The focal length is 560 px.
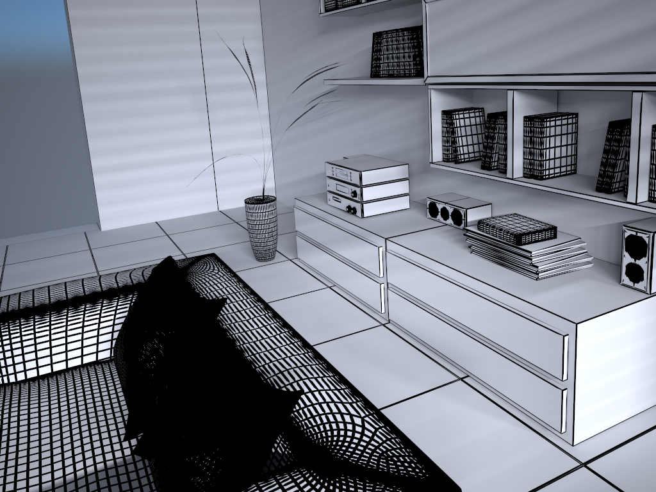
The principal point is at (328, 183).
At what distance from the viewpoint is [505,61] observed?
2.27 m

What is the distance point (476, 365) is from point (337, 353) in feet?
2.15

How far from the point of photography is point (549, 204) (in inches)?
101

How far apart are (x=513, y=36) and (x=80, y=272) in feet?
10.7

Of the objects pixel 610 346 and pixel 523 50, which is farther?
pixel 523 50

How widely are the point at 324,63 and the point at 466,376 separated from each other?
106 inches

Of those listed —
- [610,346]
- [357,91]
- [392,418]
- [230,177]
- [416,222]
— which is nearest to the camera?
[610,346]

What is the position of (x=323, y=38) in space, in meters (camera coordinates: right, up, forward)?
(-0.04, 1.10, 4.29)

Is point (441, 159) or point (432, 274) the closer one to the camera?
point (432, 274)

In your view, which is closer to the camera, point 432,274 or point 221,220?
point 432,274

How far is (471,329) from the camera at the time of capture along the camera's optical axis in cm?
227

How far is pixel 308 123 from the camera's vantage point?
15.6 feet

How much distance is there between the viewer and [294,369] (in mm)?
1446

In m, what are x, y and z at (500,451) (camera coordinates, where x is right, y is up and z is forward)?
(0.58, -0.91, 1.91)

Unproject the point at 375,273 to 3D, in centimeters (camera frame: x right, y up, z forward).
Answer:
(25, -46, 291)

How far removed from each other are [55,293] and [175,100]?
326 cm

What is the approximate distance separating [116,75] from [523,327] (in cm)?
406

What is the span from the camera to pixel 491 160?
8.28 feet

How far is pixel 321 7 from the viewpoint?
3.66 m

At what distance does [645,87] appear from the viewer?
1.78 meters

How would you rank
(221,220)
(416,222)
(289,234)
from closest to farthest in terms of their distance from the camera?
(416,222), (289,234), (221,220)

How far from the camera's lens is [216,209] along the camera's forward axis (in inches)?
215

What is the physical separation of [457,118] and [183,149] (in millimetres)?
3154
